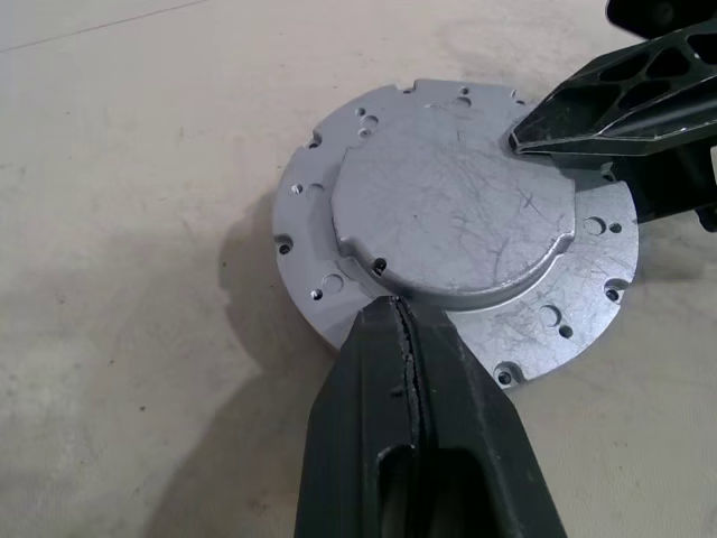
[request] How far is pixel x=434, y=95 from where the picture was taken?
[reply] The distance from the camera to pixel x=434, y=95 is 136 millimetres.
[request] Along the viewing direction, how far away is pixel x=114, y=116?
[reply] In camera coordinates, pixel x=114, y=116 has a depth of 193 millimetres.
[request] What distance separates pixel x=476, y=254 from pixel x=289, y=241?
[reply] A string stretched from pixel x=476, y=254 to pixel x=289, y=241 would measure 48 millimetres.
[request] Tell me if pixel x=466, y=17 is beyond 200 millimetres from the camera.
[reply] Yep
